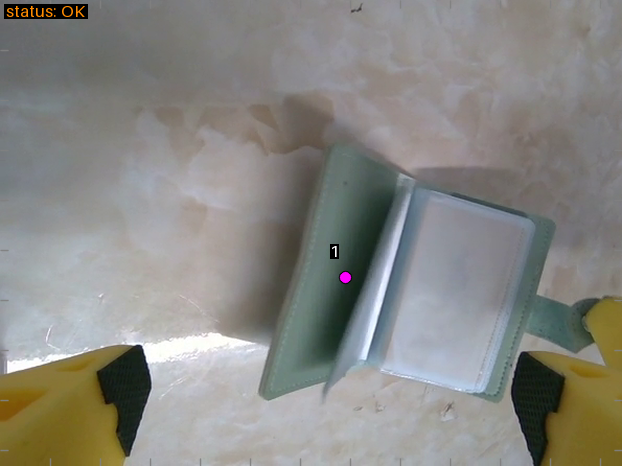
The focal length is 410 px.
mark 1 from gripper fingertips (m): 0.098
